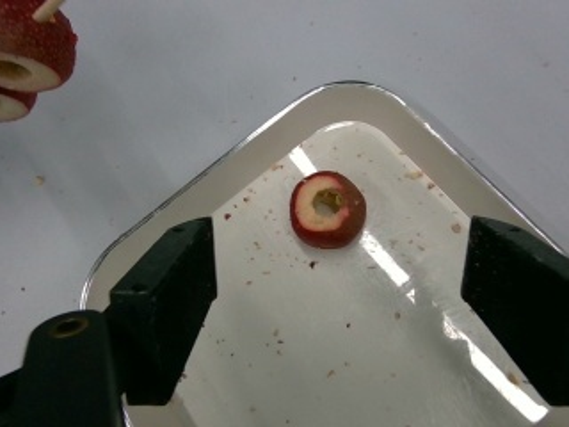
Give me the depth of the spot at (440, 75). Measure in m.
0.168 meters.
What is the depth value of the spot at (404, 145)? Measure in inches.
6.1 inches.
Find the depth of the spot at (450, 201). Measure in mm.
149 millimeters.
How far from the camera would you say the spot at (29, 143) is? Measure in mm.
202 millimeters.
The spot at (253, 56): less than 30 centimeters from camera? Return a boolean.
True
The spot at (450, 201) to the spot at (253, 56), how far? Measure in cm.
11.6 centimeters.
